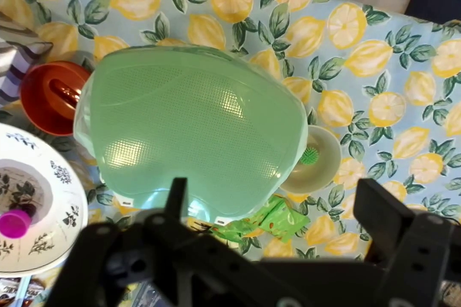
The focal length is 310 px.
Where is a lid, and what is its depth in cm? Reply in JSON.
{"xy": [198, 120], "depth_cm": 38.8}
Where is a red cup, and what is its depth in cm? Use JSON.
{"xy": [53, 81], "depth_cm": 57.4}
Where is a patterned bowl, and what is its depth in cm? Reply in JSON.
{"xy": [2, 169], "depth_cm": 63.9}
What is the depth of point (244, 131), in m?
0.400
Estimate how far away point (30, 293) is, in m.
0.755
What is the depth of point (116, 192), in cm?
41.4
